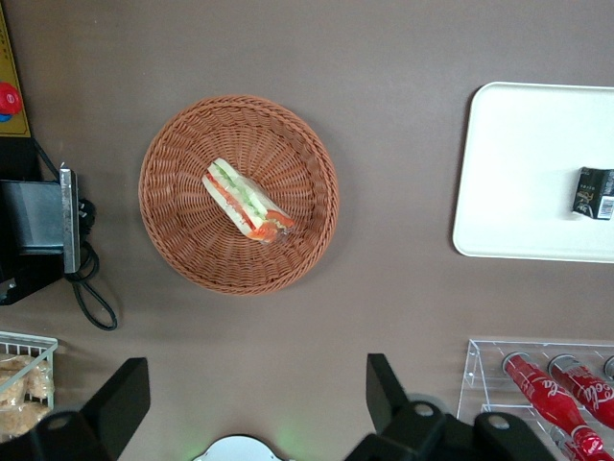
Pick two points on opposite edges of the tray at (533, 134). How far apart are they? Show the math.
True size: about 26.8 cm
Edges: (532, 259), (541, 85)
Size in pixels = sqrt((541 - 532)^2 + (259 - 85)^2) = 174 px
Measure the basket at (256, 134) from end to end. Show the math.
True size: about 29.5 cm
Edges: (139, 194), (338, 194)
Size in pixels = 338 - 139 = 199 px
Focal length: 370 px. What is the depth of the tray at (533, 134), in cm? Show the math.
Depth = focal length * true size / size in pixels = 370 * 26.8 / 174 = 57.0 cm
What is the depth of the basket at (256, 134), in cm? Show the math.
Depth = focal length * true size / size in pixels = 370 * 29.5 / 199 = 54.8 cm
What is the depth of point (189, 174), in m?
0.577
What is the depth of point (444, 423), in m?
0.100
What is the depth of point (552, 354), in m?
0.651
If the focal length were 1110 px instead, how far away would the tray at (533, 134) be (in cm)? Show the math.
Depth = focal length * true size / size in pixels = 1110 * 26.8 / 174 = 171.0 cm
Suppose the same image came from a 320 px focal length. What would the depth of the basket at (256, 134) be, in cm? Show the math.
Depth = focal length * true size / size in pixels = 320 * 29.5 / 199 = 47.4 cm
